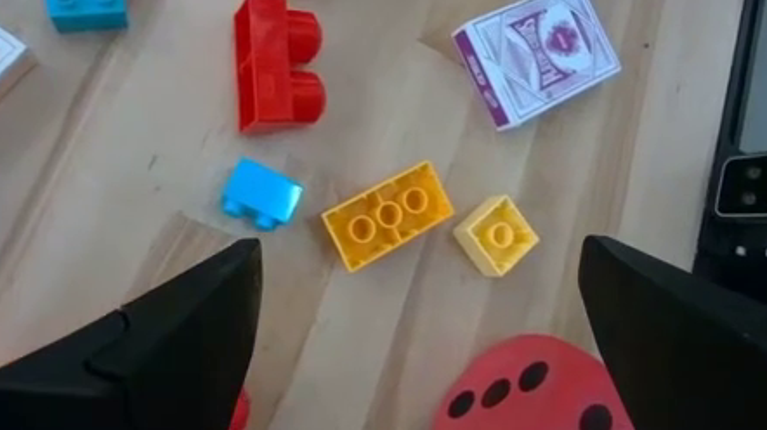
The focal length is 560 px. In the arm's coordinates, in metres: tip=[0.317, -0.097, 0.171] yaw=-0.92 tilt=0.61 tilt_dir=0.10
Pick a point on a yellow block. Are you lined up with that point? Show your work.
Yellow block: at (495, 234)
Where the gripper would land if it went straight down: (270, 255)
Offset right in the picture: about 0.120 m
Offset up in the picture: about 0.011 m
Picture right, in the arm's axes = (cos(yaw), sin(yaw)) = (cos(-0.92), sin(-0.92)) = (0.606, -0.796)
Picture up, in the arm's axes = (-sin(yaw), cos(yaw)) = (0.796, 0.606)
Move = offset right * picture right + offset up * picture up = 0.120 * (0.606, -0.796) + 0.011 * (0.796, 0.606) = (0.081, -0.089) m
Goal = tip + move = (0.317, -0.097) + (0.081, -0.089) = (0.398, -0.186) m
Length of the move = sqrt(0.081^2 + (-0.089)^2) = 0.120 m
Lined up (within 0.02 m)? 0.120 >= 0.02, so no
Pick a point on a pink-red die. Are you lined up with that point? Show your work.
Pink-red die: at (530, 415)
Where the gripper would land if it went straight down: (270, 255)
Offset right in the picture: about 0.102 m
Offset up in the picture: about -0.068 m
Picture right, in the arm's axes = (cos(yaw), sin(yaw)) = (cos(-0.92), sin(-0.92)) = (0.606, -0.796)
Picture up, in the arm's axes = (-sin(yaw), cos(yaw)) = (0.796, 0.606)
Move = offset right * picture right + offset up * picture up = 0.102 * (0.606, -0.796) + (-0.068) * (0.796, 0.606) = (0.008, -0.122) m
Goal = tip + move = (0.317, -0.097) + (0.008, -0.122) = (0.325, -0.219) m
Length of the move = sqrt(0.008^2 + (-0.122)^2) = 0.122 m
Lined up (within 0.02 m)? 0.122 >= 0.02, so no
